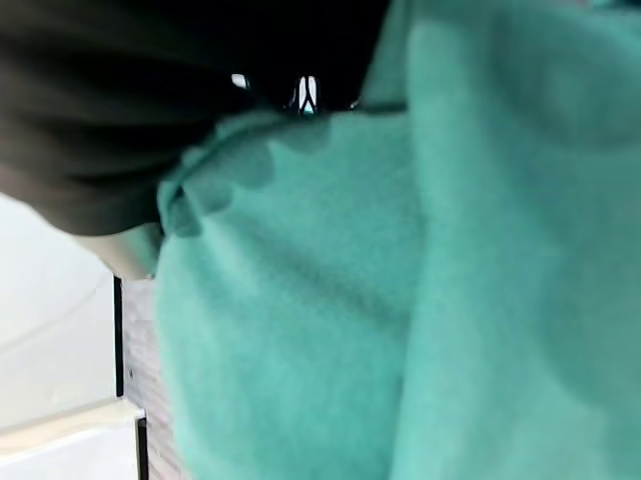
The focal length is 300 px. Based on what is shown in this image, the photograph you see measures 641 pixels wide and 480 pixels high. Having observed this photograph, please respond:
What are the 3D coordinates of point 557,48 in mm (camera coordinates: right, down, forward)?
(50, -42, 61)

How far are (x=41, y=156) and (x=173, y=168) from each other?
29mm

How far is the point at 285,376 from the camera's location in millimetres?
71

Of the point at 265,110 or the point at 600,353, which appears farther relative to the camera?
the point at 265,110

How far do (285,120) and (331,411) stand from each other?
0.071 m

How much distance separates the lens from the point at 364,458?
0.066 metres

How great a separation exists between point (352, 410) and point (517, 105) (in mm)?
74

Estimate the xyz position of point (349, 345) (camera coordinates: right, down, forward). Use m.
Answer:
(0.008, 0.021, 0.069)

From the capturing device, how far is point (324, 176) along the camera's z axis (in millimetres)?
73

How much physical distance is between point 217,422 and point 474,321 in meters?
0.064

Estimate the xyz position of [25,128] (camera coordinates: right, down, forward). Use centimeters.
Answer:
(-6.3, -2.7, 6.6)

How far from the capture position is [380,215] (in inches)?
2.76

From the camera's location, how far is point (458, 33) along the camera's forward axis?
0.062 metres

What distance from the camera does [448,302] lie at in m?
0.062

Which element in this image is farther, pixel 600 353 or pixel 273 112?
pixel 273 112

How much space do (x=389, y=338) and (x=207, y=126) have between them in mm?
69

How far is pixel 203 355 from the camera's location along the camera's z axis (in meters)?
0.077

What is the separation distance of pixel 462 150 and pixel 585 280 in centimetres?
3.4

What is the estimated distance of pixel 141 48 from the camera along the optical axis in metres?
0.059

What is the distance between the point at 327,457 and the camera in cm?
6.7
